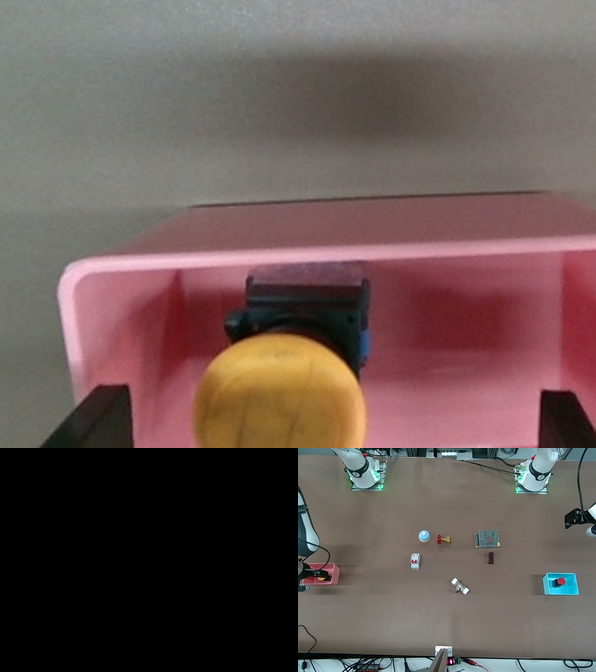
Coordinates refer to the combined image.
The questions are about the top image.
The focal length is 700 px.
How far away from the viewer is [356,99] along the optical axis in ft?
0.710

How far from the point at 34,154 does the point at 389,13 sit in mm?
120

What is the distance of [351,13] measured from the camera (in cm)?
20.9

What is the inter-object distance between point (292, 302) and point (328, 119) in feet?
0.232

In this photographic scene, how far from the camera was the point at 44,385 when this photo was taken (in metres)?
0.251

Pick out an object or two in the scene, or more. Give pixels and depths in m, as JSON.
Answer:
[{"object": "yellow button", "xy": [279, 416], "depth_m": 0.155}]

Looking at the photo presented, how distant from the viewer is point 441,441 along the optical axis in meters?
0.247

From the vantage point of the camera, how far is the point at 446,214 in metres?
0.192

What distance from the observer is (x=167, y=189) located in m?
0.229

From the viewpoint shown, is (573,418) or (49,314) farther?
(49,314)

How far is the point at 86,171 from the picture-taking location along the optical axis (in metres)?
0.229

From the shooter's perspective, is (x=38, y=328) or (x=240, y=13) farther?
(x=38, y=328)

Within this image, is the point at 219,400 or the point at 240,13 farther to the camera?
the point at 240,13

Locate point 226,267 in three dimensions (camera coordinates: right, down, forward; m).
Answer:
(-0.022, 0.014, 0.233)

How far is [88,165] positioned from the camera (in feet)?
0.750

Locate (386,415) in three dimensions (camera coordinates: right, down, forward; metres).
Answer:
(0.031, 0.066, 0.245)

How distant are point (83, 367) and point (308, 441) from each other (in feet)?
0.177

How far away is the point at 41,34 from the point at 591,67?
0.172m
